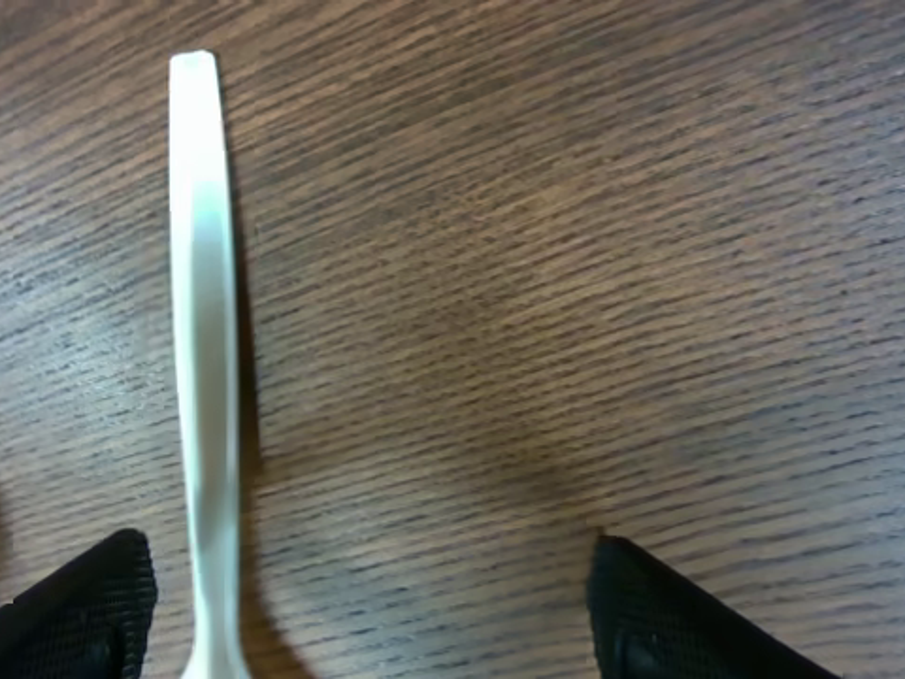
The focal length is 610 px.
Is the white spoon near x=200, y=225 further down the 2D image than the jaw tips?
no
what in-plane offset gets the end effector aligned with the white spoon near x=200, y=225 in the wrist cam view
left by 0.028 m, then up by 0.046 m
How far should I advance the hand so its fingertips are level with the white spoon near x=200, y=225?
0.028 m
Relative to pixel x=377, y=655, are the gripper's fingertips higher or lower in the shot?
higher
